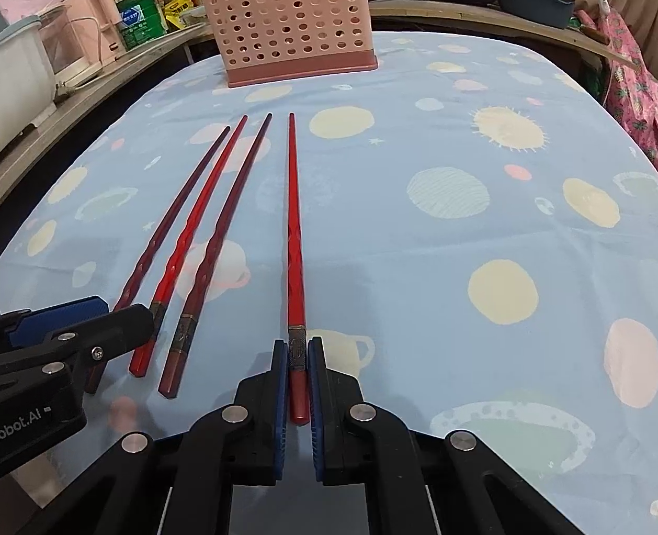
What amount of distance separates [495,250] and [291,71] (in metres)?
0.309

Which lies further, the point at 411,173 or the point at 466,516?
the point at 411,173

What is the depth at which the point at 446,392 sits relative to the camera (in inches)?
4.40

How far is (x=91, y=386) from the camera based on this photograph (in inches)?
4.97

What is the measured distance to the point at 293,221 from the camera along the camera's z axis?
175 millimetres

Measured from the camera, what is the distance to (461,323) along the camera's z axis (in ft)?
0.420

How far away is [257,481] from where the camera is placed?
0.064 m

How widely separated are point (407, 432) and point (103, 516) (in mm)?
71

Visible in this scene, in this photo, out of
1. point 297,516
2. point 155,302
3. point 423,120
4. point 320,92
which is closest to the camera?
point 297,516

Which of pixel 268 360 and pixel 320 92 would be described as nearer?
pixel 268 360

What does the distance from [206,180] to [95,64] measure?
22.23 inches

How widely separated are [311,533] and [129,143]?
38.8cm

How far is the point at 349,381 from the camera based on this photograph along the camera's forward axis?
0.099 meters

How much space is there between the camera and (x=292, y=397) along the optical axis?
0.376 feet

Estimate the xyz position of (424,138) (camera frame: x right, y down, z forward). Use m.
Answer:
(0.070, -0.092, 0.213)

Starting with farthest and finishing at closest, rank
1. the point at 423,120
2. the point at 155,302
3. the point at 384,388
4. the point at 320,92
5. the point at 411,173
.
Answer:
the point at 320,92, the point at 423,120, the point at 411,173, the point at 155,302, the point at 384,388

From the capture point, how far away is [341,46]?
0.304 meters

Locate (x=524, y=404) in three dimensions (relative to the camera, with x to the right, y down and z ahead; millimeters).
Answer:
(78, 52, 102)

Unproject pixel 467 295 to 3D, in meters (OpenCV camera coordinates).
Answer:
(0.062, 0.012, 0.136)

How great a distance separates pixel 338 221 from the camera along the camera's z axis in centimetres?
17.3

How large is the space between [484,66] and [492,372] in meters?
0.366

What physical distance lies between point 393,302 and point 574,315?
9.1 cm

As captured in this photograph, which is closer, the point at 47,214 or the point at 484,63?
the point at 47,214
